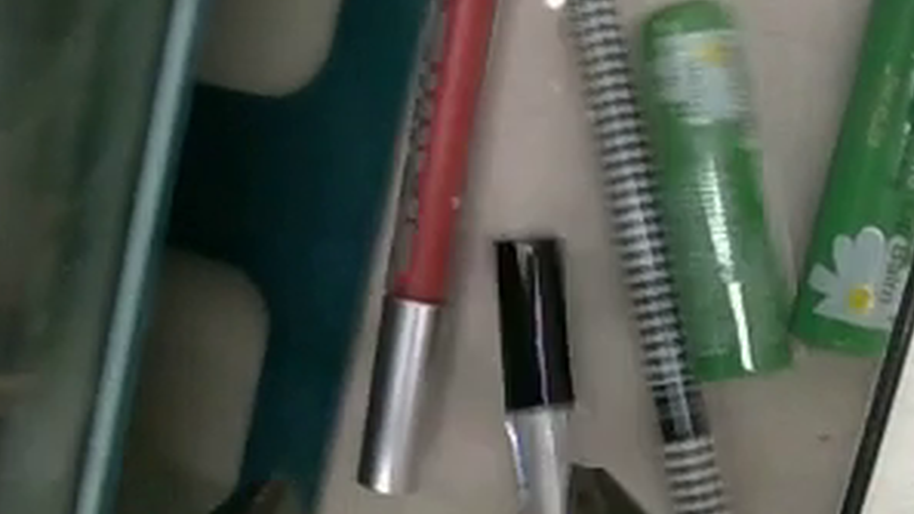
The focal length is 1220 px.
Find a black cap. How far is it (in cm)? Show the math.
Location: (524, 263)
Opposite edges: (525, 237), (541, 409)
Size in the image = sqrt((541 - 525)**2 + (409 - 237)**2) = 173 px
Actual size ~ 3.4 cm
Distance = focal length * actual size / size in the image = 1220 * 3.4 / 173 = 24.0 cm
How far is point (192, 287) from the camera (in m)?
0.28
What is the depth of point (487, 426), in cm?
25.5
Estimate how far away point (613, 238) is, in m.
0.24
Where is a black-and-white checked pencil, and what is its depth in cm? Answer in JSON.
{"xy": [595, 26], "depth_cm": 24.1}
